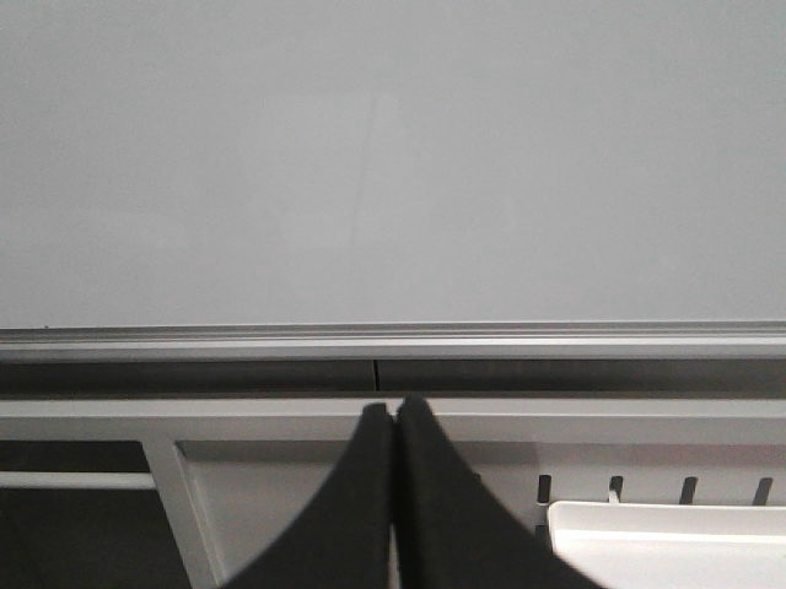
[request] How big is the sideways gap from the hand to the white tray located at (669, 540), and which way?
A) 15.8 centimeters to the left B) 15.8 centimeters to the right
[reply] B
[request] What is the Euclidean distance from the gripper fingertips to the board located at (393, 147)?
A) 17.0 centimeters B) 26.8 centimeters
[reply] A
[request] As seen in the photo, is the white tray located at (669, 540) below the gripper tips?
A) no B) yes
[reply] B
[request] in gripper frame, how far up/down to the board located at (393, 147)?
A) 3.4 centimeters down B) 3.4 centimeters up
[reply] B
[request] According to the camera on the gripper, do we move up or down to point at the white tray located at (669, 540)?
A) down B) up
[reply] A
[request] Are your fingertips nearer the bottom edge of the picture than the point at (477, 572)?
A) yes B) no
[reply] B
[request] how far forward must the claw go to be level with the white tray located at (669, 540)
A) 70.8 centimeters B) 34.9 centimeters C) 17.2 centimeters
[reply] C
